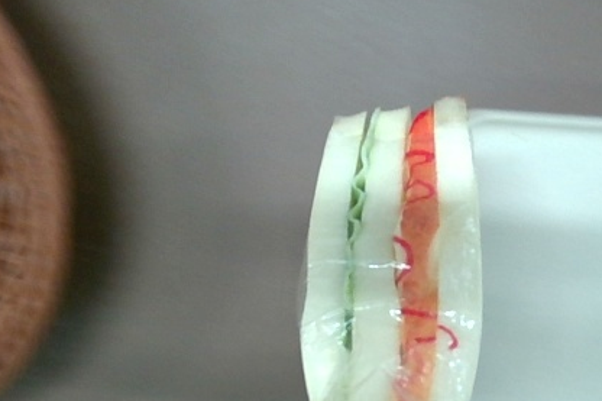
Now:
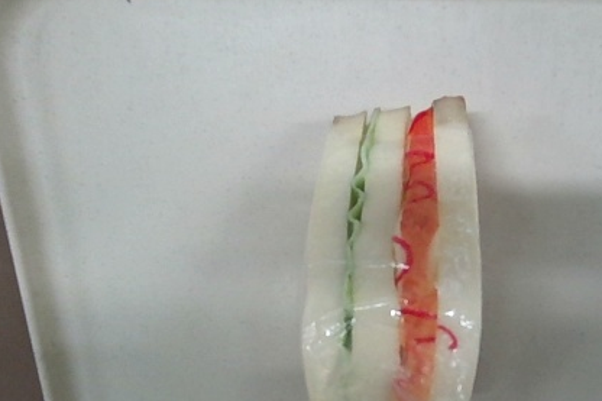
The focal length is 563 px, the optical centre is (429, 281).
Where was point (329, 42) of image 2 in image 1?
out of view
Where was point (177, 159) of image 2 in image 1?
[532, 237]
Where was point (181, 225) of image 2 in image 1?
[525, 281]
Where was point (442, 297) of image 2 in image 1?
moved
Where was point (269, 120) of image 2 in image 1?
[600, 215]
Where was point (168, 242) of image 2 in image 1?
[513, 292]
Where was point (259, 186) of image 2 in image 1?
[584, 257]
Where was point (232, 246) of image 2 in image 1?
[557, 297]
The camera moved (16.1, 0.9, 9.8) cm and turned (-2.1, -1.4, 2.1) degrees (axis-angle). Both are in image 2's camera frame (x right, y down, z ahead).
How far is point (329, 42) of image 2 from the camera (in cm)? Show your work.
In image 1: out of view, so can't triangulate
Depth ≈ 20.2 cm
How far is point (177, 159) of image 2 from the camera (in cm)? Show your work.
In image 1: (532, 237)
Lens distortion: small
Without the rotation = (532, 237) rotated by (2.1, 1.4, -2.1) degrees = (545, 212)
Shift in x = 545 - 177 = 368 px
Pixels from centre = 545 - 429 = 116 px
Depth = (focal length × move right - pixels from centre × move ahead) / shift = (563 × 16.1 - 116 × 9.8) / 368 = (9064.3 - 1136.8) / 368 = 7927.5 / 368 = 21.5 cm
